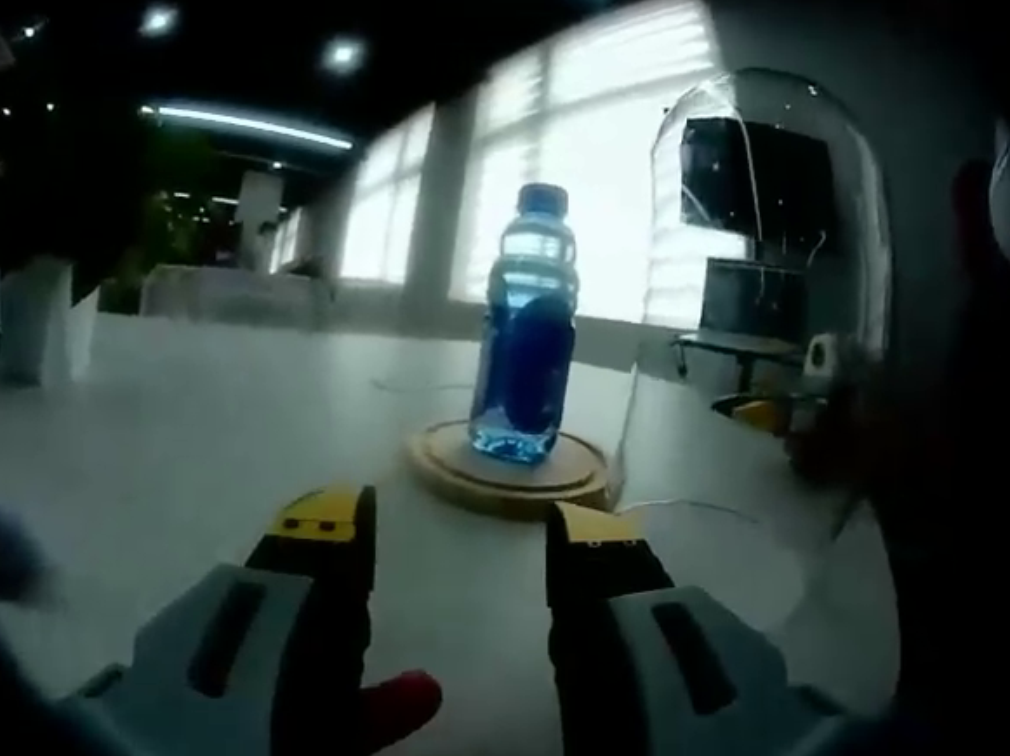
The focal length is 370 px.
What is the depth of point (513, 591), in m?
0.151
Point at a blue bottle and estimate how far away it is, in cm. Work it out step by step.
Location: (531, 282)
Endpoints: (487, 317), (575, 329)
Span in the image = sqrt((575 - 487)**2 + (329 - 317)**2) = 89 px
True span ~ 6.6 cm
Depth = focal length * true span / span in the image = 370 * 6.6 / 89 = 27.4 cm
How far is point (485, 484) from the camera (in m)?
0.233
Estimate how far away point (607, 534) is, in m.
0.086
